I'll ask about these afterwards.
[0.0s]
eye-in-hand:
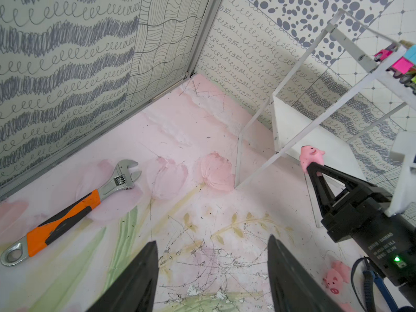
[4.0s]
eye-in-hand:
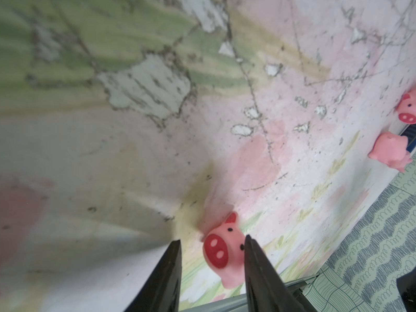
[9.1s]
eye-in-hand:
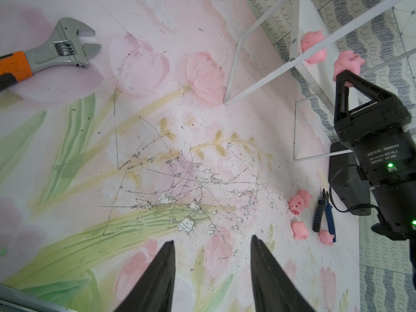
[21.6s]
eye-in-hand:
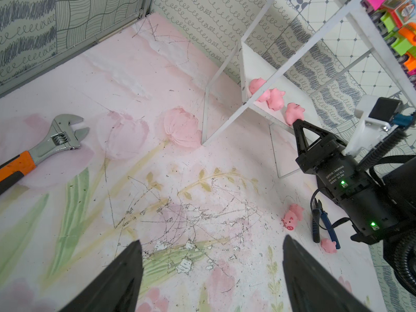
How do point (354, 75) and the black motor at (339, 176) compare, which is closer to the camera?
black motor at (339, 176)
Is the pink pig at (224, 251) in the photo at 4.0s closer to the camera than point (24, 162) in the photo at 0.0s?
yep
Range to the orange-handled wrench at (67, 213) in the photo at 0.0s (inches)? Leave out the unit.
10.4
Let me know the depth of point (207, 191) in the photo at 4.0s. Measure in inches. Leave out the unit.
3.9
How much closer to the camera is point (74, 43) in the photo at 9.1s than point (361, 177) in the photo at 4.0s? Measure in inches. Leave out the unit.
2.9
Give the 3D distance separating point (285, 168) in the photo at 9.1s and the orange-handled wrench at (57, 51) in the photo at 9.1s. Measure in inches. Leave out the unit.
19.5
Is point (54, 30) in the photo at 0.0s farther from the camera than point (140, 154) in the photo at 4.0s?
yep
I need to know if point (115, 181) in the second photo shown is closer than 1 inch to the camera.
nope
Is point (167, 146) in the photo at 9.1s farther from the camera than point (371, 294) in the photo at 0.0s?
nope
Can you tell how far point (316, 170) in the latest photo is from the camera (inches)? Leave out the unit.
11.2
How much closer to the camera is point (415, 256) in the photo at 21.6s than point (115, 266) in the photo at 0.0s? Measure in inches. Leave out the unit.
2.7
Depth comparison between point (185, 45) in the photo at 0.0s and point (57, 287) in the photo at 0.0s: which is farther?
point (185, 45) in the photo at 0.0s
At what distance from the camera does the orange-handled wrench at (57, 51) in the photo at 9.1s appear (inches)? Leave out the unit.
8.3
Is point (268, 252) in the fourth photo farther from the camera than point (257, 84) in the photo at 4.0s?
yep
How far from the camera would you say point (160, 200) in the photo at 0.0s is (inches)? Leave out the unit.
13.7
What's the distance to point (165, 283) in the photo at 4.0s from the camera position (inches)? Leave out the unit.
2.8
